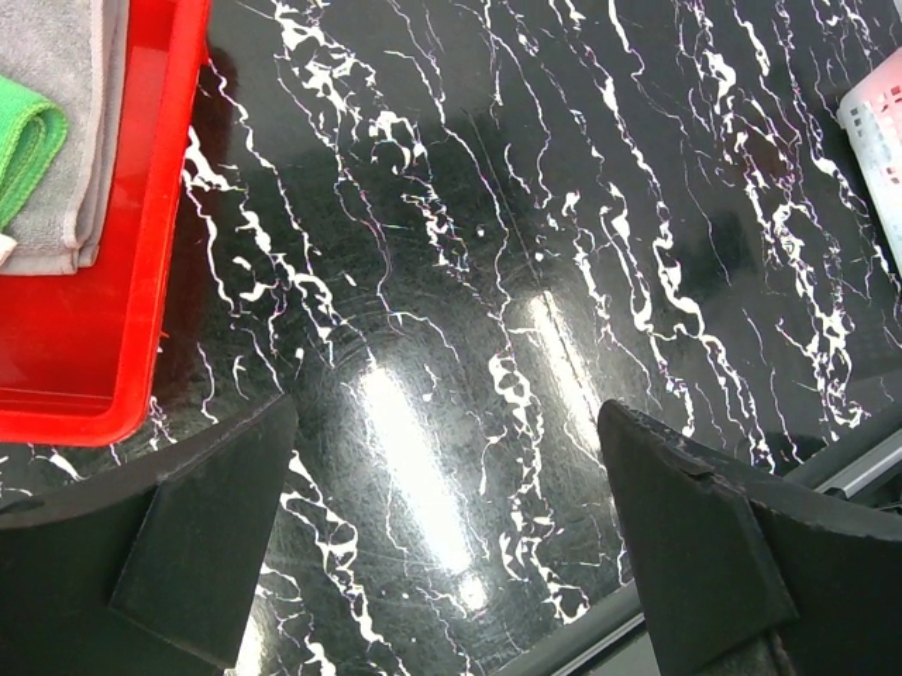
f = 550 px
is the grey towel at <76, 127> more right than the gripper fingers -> No.
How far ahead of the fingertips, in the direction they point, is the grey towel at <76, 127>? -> ~204 millimeters.
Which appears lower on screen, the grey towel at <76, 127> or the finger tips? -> The finger tips.
